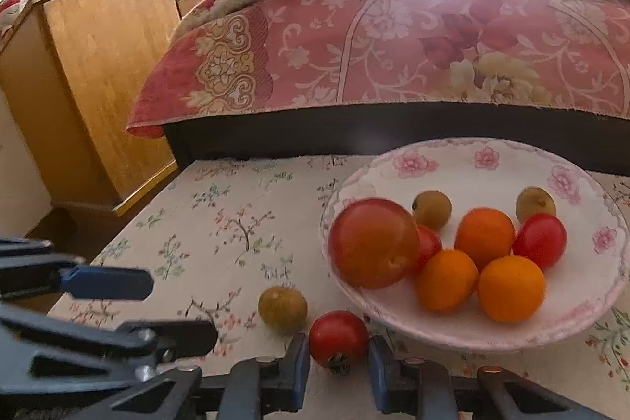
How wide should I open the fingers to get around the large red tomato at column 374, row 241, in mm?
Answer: 43
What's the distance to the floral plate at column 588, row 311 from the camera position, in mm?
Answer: 129
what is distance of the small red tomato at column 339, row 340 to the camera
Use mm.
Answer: 136
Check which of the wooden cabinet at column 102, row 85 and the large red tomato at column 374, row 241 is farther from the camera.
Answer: wooden cabinet
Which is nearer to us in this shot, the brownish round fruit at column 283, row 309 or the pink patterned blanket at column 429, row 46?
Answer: brownish round fruit
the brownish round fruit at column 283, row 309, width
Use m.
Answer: 0.027
